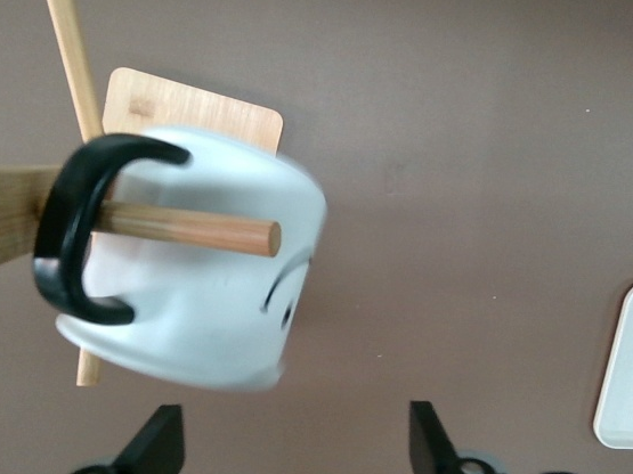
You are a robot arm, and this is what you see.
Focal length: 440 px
line length the cup near <204, 280> to the point at <65, 166>:
5.1 cm
camera range to the point at <497, 336>:
49.5 cm
further back: the point at <362, 230> or the cup near <204, 280>:
the point at <362, 230>
d(the point at <23, 259>, the point at <123, 317>):
37.5 cm
